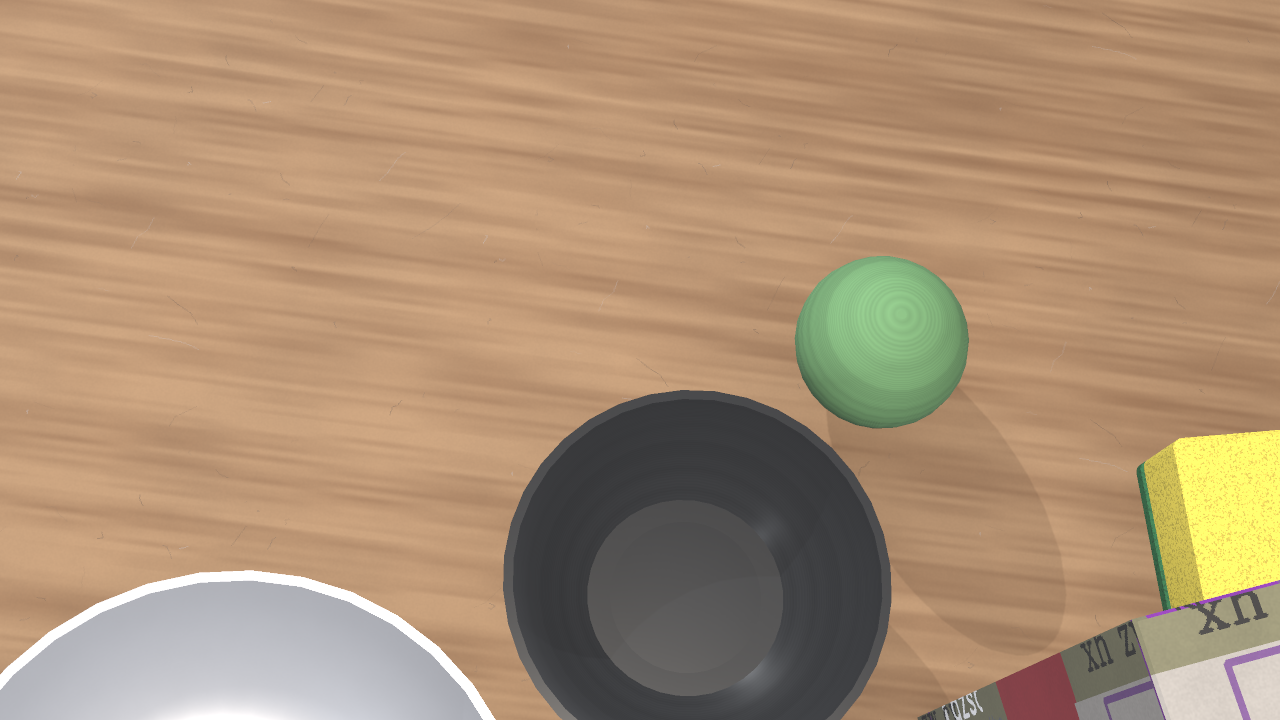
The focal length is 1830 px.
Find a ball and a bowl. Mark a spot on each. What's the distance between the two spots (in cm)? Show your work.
Ball: at (881, 342), depth ≈ 57.3 cm
Bowl: at (696, 567), depth ≈ 59.7 cm
Gap in the image plane ≈ 9.3 cm
Depth gap = 59.7 − 57.3 = 2.4 cm
Straight-line distance = √(gap in the image plane² + depth gap²) = √(9.3² + 2.4²) = 9.6 cm
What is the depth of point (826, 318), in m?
0.58
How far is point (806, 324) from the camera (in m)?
0.59
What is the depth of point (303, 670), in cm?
56.3
